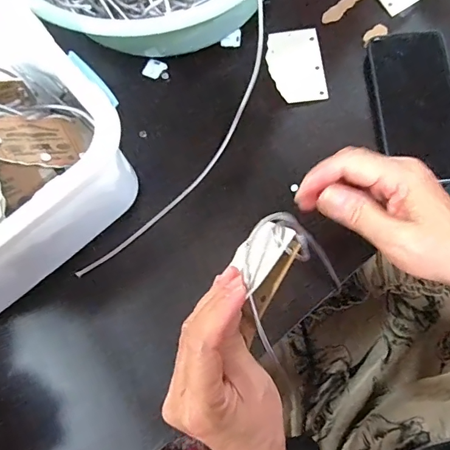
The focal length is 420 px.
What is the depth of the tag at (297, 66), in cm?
44.2
